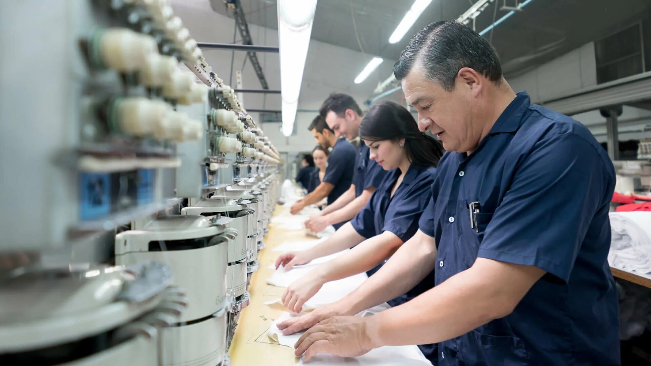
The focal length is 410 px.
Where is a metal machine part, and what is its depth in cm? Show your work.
Position in the image: (184, 257)
Edges: (125, 231), (231, 301)
Apparent span = sqrt((231 - 125)^2 + (301 - 231)^2) = 127 px
Actual span ≈ 32.0 cm
Distance = focal length * actual span / apparent span = 410 * 32.0 / 127 = 103.3 cm
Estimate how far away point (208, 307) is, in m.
1.056
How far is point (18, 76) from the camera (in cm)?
64.6
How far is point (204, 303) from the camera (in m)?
1.045
